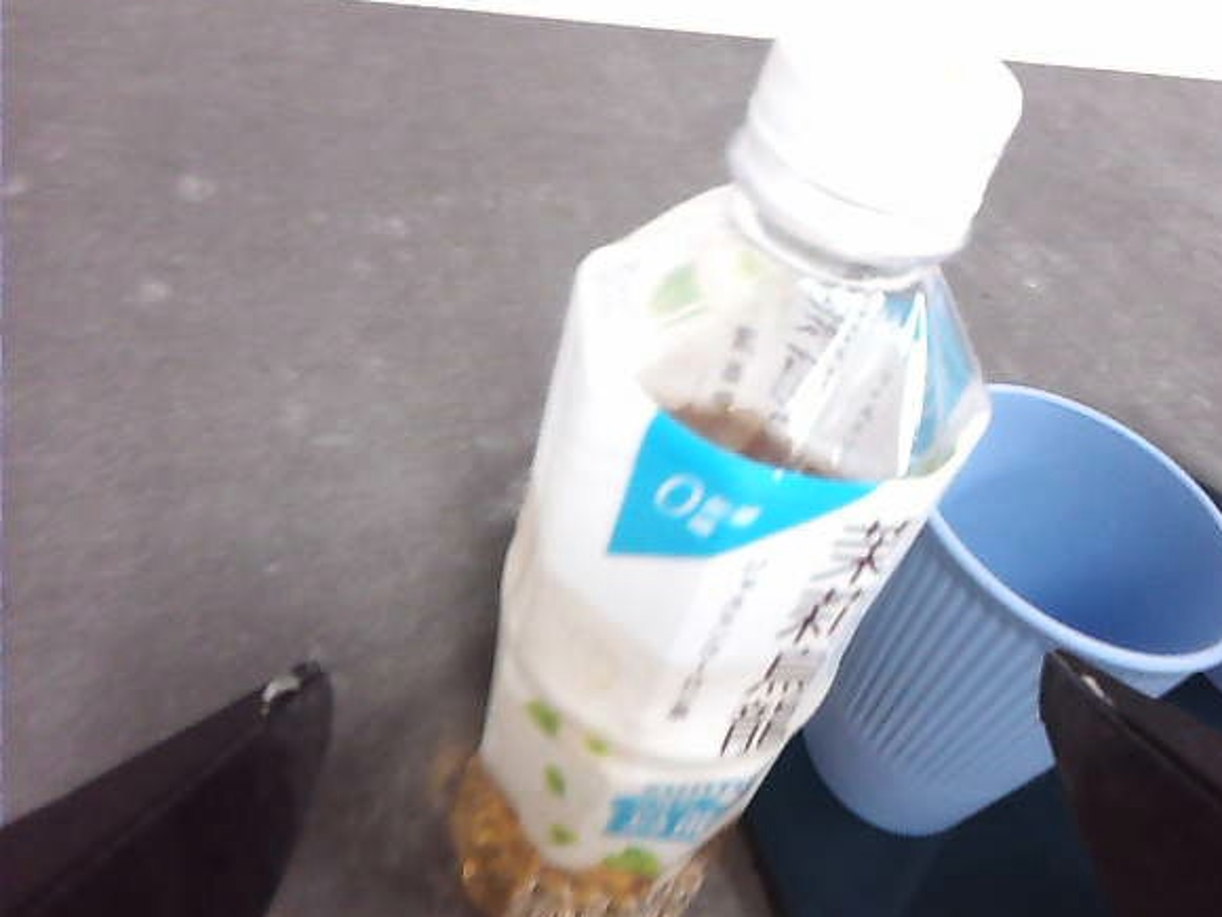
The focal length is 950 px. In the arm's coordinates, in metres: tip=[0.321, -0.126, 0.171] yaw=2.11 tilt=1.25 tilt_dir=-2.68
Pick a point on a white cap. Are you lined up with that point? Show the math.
White cap: at (869, 146)
Spot straight below the gripper: below the image
Gap right in the image ≈ 0.007 m
Gap up in the image ≈ 0.032 m
Image right, in the arm's axes = (cos(yaw), sin(yaw)) = (cos(2.11), sin(2.11)) = (-0.513, 0.858)
Image up, in the arm's axes = (-sin(yaw), cos(yaw)) = (-0.858, -0.513)
Move = gap right × image right + gap up × image up = 0.007 × (-0.513, 0.858) + 0.032 × (-0.858, -0.513) = (-0.031, -0.010) m
Target = tip + move = (0.321, -0.126) + (-0.031, -0.010) = (0.290, -0.136) m
Distance to move = √((-0.031)² + (-0.010)²) = 0.033 m
Lined up (within 0.02 m)? 0.033 ≥ 0.02, so no
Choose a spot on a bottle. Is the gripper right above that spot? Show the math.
Bottle: at (765, 412)
Spot straight below the gripper: below the image
Gap right in the image ≈ 0.004 m
Gap up in the image ≈ 0.024 m
Image right, in the arm's axes = (cos(yaw), sin(yaw)) = (cos(2.11), sin(2.11)) = (-0.513, 0.858)
Image up, in the arm's axes = (-sin(yaw), cos(yaw)) = (-0.858, -0.513)
Move = gap right × image right + gap up × image up = 0.004 × (-0.513, 0.858) + 0.024 × (-0.858, -0.513) = (-0.023, -0.009) m
Target = tip + move = (0.321, -0.126) + (-0.023, -0.009) = (0.298, -0.135) m
Distance to move = √((-0.023)² + (-0.009)²) = 0.025 m
Lined up (within 0.02 m)? 0.025 ≥ 0.02, so no
